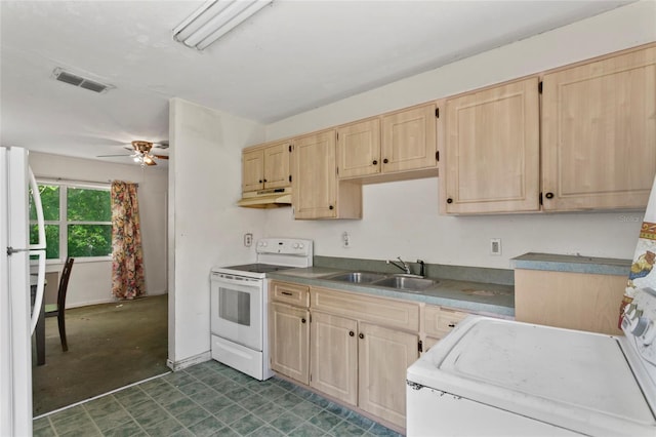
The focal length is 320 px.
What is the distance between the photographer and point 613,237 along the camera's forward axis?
178 cm

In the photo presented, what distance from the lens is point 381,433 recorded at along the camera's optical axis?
199 centimetres

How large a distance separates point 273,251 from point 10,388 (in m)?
2.25

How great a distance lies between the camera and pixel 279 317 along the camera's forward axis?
2654mm

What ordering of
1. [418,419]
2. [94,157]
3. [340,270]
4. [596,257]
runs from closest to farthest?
[418,419]
[596,257]
[340,270]
[94,157]

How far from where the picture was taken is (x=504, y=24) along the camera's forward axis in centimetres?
193

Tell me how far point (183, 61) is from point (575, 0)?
2.48 m

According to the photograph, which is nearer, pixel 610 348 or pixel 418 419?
pixel 418 419

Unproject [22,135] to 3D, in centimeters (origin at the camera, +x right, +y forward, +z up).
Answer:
(-397, 410, 107)

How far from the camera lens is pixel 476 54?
2262 mm

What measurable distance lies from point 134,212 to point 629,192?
257 inches

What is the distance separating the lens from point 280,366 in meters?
2.63

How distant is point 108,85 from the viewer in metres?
2.71

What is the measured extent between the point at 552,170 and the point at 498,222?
1.78 ft

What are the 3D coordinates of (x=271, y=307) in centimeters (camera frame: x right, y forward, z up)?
(-49, 272, -76)

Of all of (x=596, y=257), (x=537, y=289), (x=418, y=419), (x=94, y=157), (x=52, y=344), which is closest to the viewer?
(x=418, y=419)

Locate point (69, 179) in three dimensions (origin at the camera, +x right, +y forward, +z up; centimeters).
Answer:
(-426, 520, 65)

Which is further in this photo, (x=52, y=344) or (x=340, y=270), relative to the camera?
(x=52, y=344)

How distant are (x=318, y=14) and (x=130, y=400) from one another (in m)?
2.97

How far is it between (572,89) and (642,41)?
552mm

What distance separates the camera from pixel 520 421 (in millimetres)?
749

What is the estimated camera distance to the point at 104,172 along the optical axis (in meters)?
5.57

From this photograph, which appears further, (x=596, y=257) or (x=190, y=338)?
(x=190, y=338)
